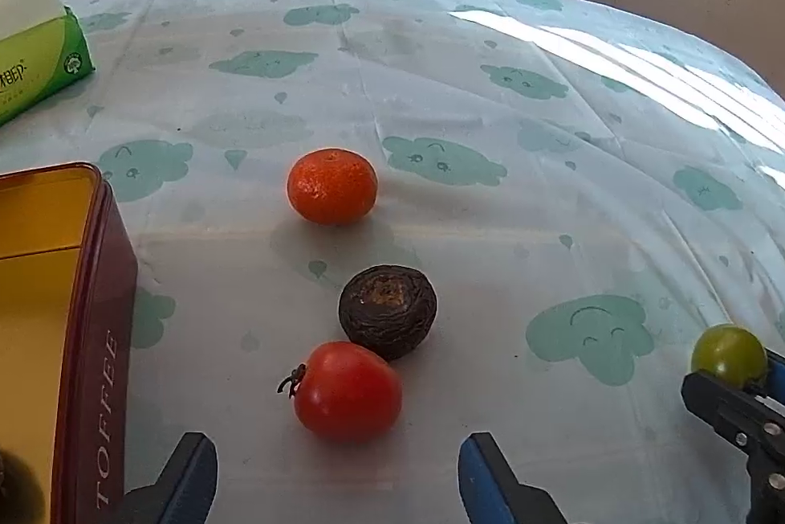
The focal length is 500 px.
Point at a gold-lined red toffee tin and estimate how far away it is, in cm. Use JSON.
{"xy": [102, 348], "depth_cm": 14.5}
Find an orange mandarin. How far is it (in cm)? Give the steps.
Position in the image: (332, 185)
Opposite edges: (286, 187), (377, 187)
Span in the image = 377 - 286 = 91 px
Real span ≈ 3.9 cm
Distance = focal length · real span / span in the image = 500 · 3.9 / 91 = 21.4 cm
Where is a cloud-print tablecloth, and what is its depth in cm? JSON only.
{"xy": [583, 219], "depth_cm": 23.5}
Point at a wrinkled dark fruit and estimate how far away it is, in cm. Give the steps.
Position in the image: (388, 312)
Opposite edges: (345, 285), (429, 330)
Span in the image = √((429 - 345)² + (330 - 285)²) = 95 px
Real span ≈ 3.4 cm
Distance = focal length · real span / span in the image = 500 · 3.4 / 95 = 17.9 cm
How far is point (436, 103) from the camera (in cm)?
28.3
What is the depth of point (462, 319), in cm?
19.5
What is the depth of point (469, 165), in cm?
25.0
